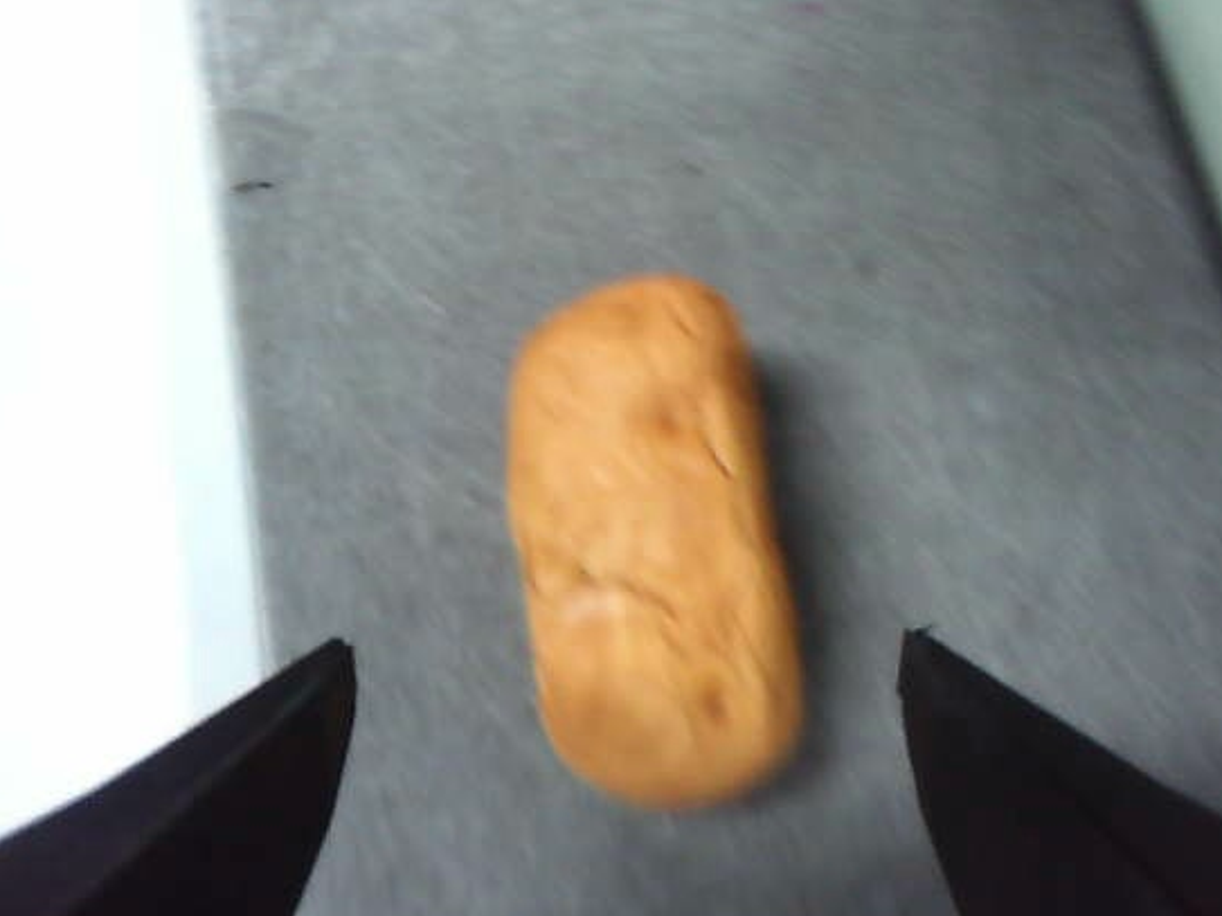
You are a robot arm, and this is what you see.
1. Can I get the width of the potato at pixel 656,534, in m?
about 0.045 metres
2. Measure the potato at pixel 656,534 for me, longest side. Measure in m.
about 0.094 metres
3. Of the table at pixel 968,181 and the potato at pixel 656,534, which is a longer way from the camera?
the table
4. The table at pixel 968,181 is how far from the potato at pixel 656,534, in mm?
about 128 millimetres
